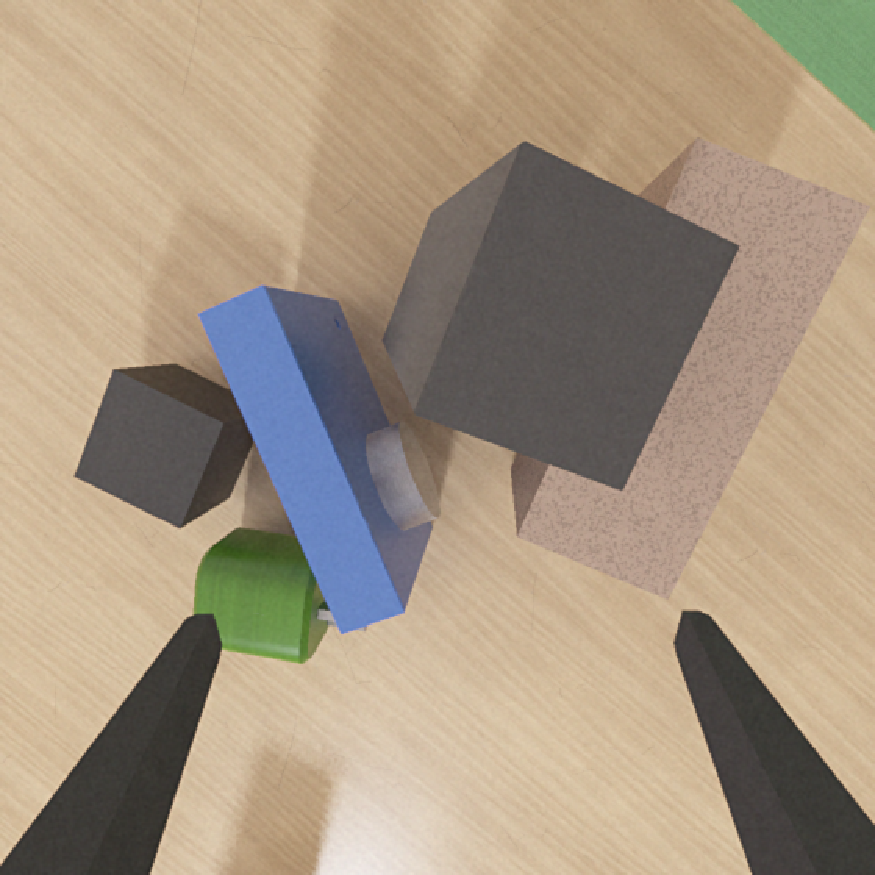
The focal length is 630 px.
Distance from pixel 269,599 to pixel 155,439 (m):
0.072
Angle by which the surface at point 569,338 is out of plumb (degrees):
76
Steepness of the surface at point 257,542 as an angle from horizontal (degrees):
89
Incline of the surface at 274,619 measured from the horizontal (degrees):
0
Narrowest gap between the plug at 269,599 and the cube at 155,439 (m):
0.012
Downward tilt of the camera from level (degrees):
79
